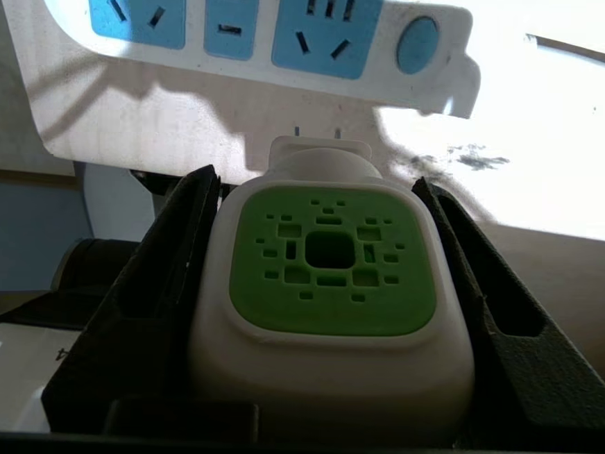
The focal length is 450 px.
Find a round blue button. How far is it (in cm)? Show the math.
Position in the image: (418, 39)
Endpoints: (400, 38), (434, 53)
Span in the image = √((434 − 400)² + (53 − 38)²) = 37 px
Real span ≈ 1.6 cm
Distance from the camera = focal length × real span / span in the image = 450 × 1.6 / 37 = 19.5 cm
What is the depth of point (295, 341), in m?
0.070
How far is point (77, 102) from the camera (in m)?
0.232
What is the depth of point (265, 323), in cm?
7.1
